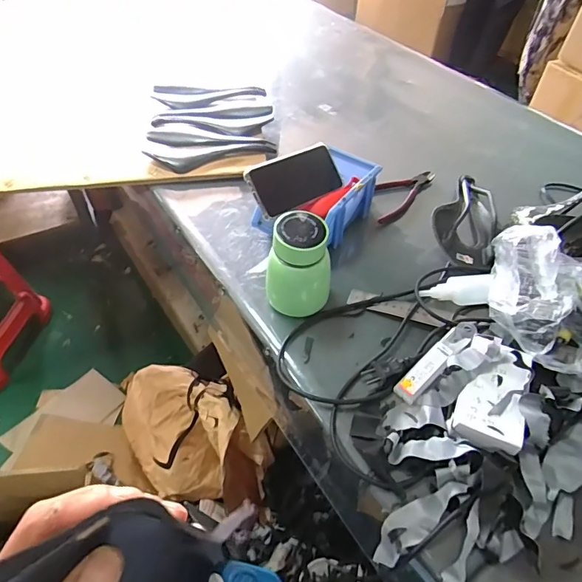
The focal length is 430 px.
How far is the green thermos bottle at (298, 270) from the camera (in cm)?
53.0
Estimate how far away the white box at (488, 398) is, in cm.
45.9
